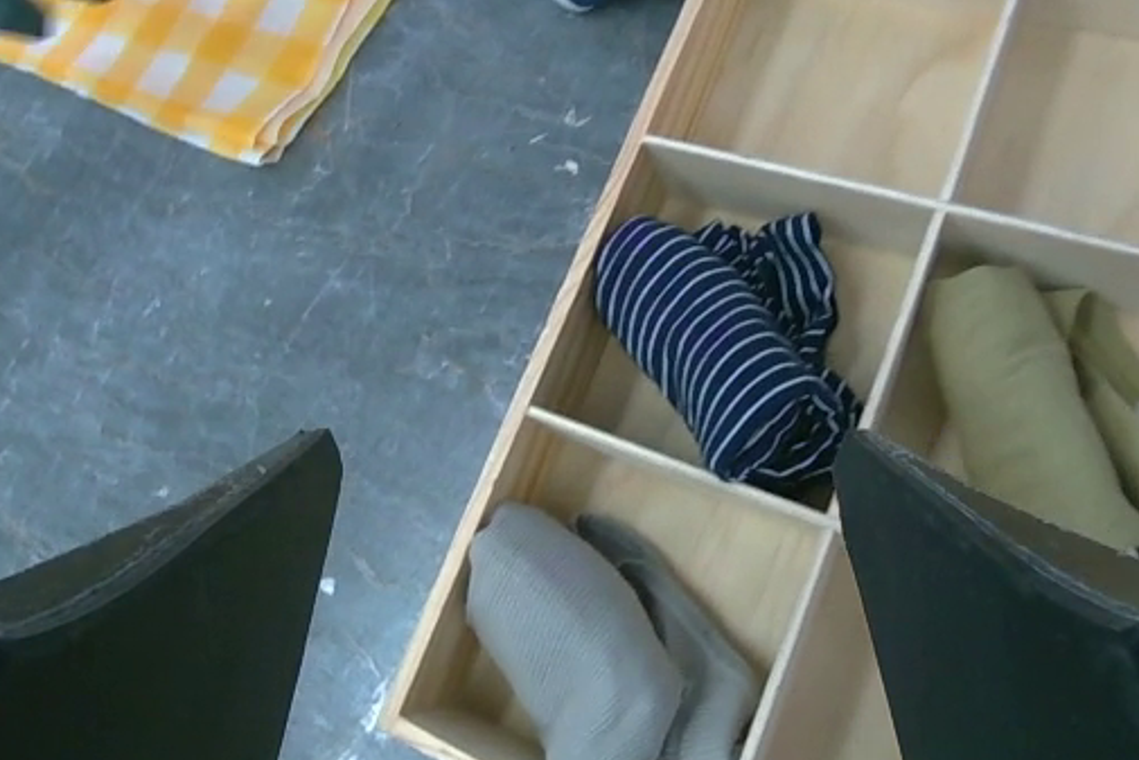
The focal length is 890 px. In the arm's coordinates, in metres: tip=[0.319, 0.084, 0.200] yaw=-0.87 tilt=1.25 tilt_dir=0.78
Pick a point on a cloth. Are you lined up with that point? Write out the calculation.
Cloth: at (725, 312)
Where the gripper would land if lowered vertically: (722, 574)
Error right in the image ~ 0.013 m
Error up in the image ~ 0.073 m
Image right, in the arm's axes = (cos(yaw), sin(yaw)) = (cos(-0.87), sin(-0.87)) = (0.645, -0.764)
Image up, in the arm's axes = (-sin(yaw), cos(yaw)) = (0.764, 0.645)
Move = error right * image right + error up * image up = 0.013 * (0.645, -0.764) + 0.073 * (0.764, 0.645) = (0.064, 0.037) m
New position = tip + move = (0.319, 0.084) + (0.064, 0.037) = (0.383, 0.121) m
Distance to move = sqrt(0.064**2 + 0.037**2) = 0.074 m
Lined up (within 0.02 m)? 0.074 >= 0.02, so no
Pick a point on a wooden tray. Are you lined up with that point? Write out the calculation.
Wooden tray: at (1004, 28)
Where the gripper would land if lowered vertically: (722, 574)
Error right in the image ~ 0.113 m
Error up in the image ~ 0.169 m
Image right, in the arm's axes = (cos(yaw), sin(yaw)) = (cos(-0.87), sin(-0.87)) = (0.645, -0.764)
Image up, in the arm's axes = (-sin(yaw), cos(yaw)) = (0.764, 0.645)
Move = error right * image right + error up * image up = 0.113 * (0.645, -0.764) + 0.169 * (0.764, 0.645) = (0.202, 0.023) m
New position = tip + move = (0.319, 0.084) + (0.202, 0.023) = (0.521, 0.107) m
Distance to move = sqrt(0.202**2 + 0.023**2) = 0.203 m
Lined up (within 0.02 m)? 0.203 >= 0.02, so no
